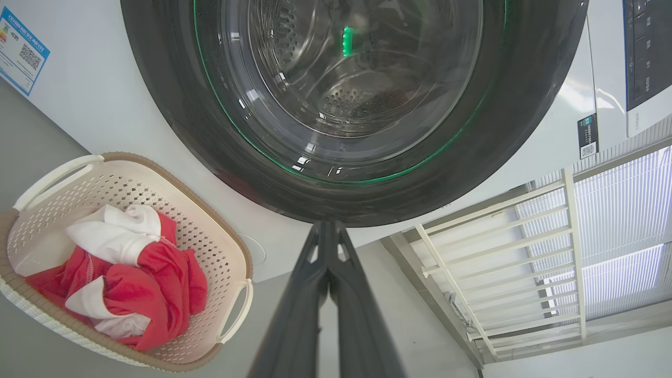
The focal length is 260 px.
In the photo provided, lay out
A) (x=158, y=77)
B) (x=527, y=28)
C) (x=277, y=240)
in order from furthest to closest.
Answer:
(x=277, y=240), (x=158, y=77), (x=527, y=28)

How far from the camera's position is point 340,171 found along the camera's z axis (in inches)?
16.43

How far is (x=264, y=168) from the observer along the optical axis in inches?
16.25

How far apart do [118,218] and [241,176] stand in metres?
0.19

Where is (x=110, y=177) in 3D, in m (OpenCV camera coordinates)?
(-0.344, -0.037, 0.373)

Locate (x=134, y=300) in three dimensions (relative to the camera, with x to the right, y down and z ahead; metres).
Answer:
(-0.250, 0.122, 0.303)

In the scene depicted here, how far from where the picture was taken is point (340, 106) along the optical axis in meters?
0.39

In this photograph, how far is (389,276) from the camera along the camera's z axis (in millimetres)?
1641

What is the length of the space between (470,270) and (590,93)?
6.203ft

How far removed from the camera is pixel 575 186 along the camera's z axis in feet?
4.63

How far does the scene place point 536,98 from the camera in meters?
0.28

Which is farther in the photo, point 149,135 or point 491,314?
point 491,314

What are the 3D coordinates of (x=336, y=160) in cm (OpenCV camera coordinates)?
(0.1, -6.7, 41.8)

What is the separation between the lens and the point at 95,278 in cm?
32.5

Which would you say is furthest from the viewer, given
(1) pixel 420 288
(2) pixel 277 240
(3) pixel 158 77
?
(1) pixel 420 288

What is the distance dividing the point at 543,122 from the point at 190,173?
21.54 inches

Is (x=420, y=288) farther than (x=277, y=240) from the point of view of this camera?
Yes

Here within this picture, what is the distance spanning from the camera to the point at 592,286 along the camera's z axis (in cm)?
186.8

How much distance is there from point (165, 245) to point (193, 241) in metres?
0.09

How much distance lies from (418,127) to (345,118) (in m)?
0.11

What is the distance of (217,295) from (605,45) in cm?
66.2

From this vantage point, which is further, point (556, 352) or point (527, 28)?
point (556, 352)

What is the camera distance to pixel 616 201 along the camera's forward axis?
1.42m
